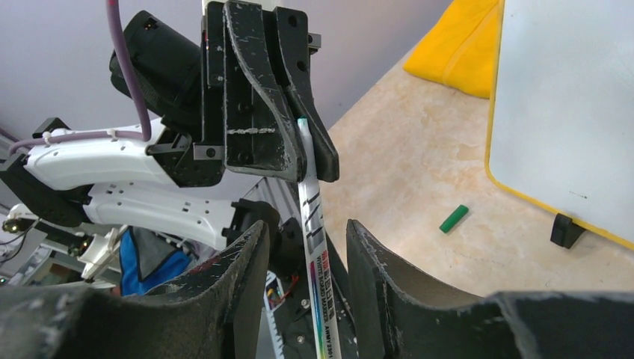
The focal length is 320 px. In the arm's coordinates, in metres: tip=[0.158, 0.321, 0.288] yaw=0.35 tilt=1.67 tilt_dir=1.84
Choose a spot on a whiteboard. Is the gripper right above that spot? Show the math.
Whiteboard: at (562, 114)
Going straight down, the gripper lands at: (308, 226)
Gap right in the image ≈ 0.157 m
Gap up in the image ≈ 0.153 m
Image right, in the arm's axes = (cos(yaw), sin(yaw)) = (cos(0.35), sin(0.35)) = (0.939, 0.343)
Image up, in the arm's axes = (-sin(yaw), cos(yaw)) = (-0.343, 0.939)
Move = gap right × image right + gap up × image up = 0.157 × (0.939, 0.343) + 0.153 × (-0.343, 0.939) = (0.095, 0.198) m
Target = tip + move = (0.158, 0.321) + (0.095, 0.198) = (0.253, 0.519) m
Length of the move = √(0.095² + 0.198²) = 0.220 m
Lined up (within 0.02 m)? 0.220 ≥ 0.02, so no
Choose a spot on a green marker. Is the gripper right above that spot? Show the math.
Green marker: at (460, 211)
Going straight down, the gripper lands at: (308, 226)
Gap right in the image ≈ 0.033 m
Gap up in the image ≈ 0.177 m
Image right, in the arm's axes = (cos(yaw), sin(yaw)) = (cos(0.35), sin(0.35)) = (0.939, 0.343)
Image up, in the arm's axes = (-sin(yaw), cos(yaw)) = (-0.343, 0.939)
Move = gap right × image right + gap up × image up = 0.033 × (0.939, 0.343) + 0.177 × (-0.343, 0.939) = (-0.030, 0.178) m
Target = tip + move = (0.158, 0.321) + (-0.030, 0.178) = (0.128, 0.499) m
Length of the move = √((-0.030)² + 0.178²) = 0.181 m
Lined up (within 0.02 m)? 0.181 ≥ 0.02, so no
